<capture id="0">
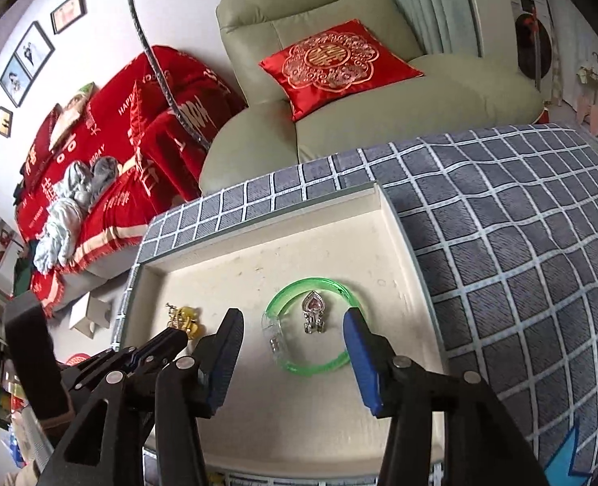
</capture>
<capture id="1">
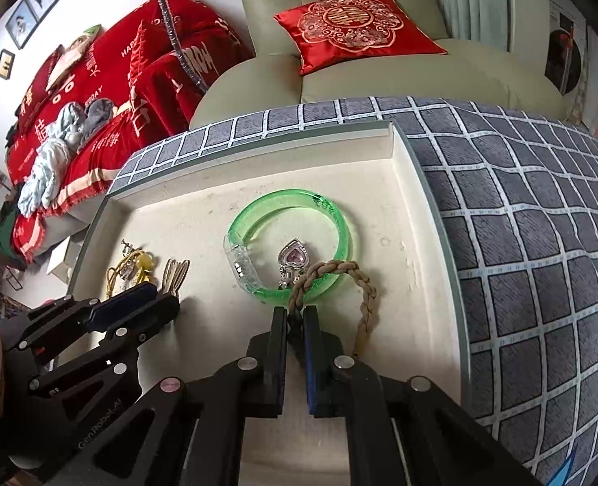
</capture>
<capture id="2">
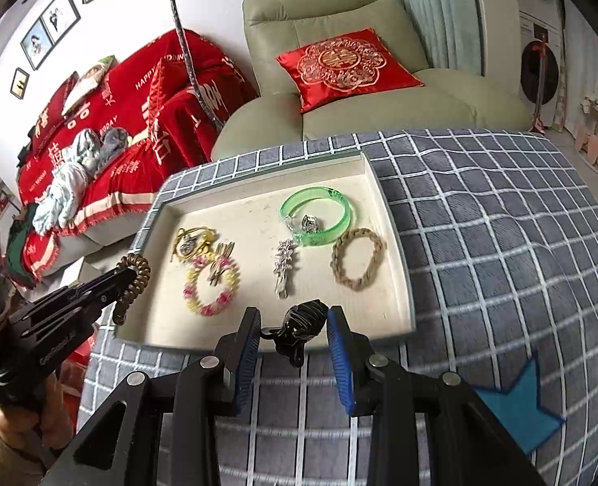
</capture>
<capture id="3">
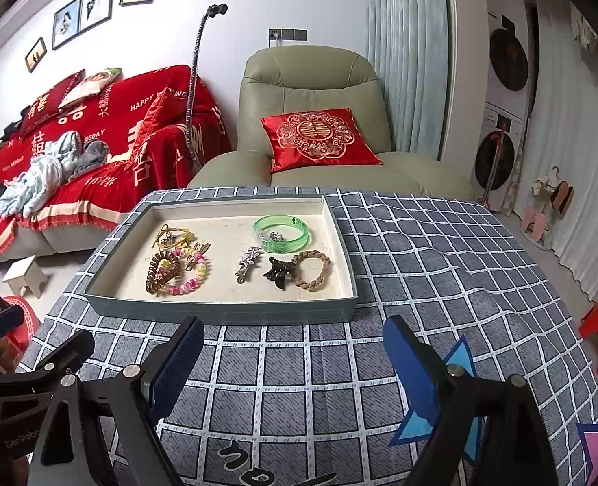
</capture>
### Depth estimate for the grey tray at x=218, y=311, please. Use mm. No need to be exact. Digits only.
209

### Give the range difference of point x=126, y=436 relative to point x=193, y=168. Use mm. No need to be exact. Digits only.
-799

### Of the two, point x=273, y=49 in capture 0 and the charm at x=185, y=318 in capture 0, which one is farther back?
point x=273, y=49 in capture 0

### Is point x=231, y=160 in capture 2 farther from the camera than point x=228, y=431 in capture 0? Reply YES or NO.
YES

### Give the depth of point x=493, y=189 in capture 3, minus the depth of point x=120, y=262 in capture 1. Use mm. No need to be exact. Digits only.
1356

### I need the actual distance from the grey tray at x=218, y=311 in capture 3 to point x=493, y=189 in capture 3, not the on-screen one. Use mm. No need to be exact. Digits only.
2170

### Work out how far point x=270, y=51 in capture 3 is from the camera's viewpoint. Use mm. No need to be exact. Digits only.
1035

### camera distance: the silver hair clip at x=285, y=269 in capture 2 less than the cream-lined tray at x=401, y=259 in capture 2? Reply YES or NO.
NO

